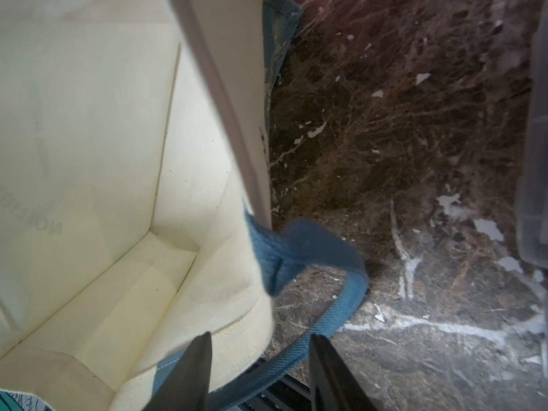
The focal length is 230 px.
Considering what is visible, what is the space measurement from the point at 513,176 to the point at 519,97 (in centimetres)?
3.9

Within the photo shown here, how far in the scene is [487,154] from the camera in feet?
0.471

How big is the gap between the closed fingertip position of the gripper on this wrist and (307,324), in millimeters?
166

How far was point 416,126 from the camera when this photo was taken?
0.550 ft

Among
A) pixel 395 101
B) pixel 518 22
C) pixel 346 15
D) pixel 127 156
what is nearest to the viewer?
pixel 518 22

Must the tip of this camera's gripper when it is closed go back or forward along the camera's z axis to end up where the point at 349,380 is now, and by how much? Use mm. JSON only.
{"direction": "back", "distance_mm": 26}

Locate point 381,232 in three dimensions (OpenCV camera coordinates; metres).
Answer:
(0.084, 0.020, 0.186)

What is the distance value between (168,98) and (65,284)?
0.212 m

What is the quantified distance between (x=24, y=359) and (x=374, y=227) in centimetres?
32.0

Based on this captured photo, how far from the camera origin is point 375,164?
18.8 cm

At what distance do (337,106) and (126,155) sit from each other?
21.9 cm

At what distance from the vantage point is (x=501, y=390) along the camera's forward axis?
143mm

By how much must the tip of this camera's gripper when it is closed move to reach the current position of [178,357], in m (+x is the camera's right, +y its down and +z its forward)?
(-0.068, 0.056, 0.076)

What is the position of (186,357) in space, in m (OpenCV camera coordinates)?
(-0.029, 0.047, 0.073)

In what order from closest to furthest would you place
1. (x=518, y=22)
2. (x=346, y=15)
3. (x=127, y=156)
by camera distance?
1. (x=518, y=22)
2. (x=346, y=15)
3. (x=127, y=156)

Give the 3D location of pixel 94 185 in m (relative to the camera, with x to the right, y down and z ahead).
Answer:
(-0.185, -0.019, 0.224)

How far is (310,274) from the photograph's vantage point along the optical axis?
0.776ft

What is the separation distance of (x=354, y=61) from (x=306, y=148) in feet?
0.249

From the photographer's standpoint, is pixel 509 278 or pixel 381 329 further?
pixel 381 329

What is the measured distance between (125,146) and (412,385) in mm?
322

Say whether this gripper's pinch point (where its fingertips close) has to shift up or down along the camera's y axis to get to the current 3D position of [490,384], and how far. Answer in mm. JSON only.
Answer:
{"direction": "down", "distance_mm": 48}

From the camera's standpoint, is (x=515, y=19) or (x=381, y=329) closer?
(x=515, y=19)

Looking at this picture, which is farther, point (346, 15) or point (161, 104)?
point (161, 104)

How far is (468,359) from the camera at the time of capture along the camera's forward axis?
0.153 m

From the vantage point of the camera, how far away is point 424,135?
0.540 ft

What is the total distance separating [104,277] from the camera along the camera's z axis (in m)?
0.259

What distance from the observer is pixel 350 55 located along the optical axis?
19.8 cm
